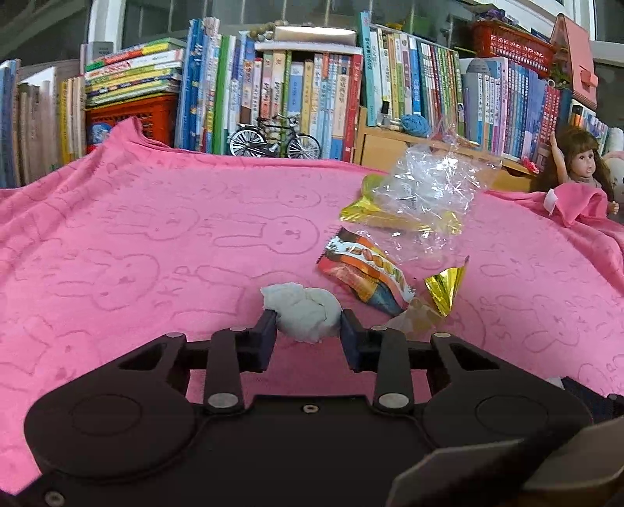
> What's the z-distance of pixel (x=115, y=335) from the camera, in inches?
Roughly 6.4 inches from the viewpoint.
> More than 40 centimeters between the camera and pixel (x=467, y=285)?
no
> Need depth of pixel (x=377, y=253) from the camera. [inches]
Pixel (x=377, y=253) sits about 9.2 inches away.
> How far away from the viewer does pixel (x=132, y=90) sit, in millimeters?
429 millimeters or so.
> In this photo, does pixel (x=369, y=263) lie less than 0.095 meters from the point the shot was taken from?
no
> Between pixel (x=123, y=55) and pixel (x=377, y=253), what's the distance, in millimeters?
It's about 624 millimeters.
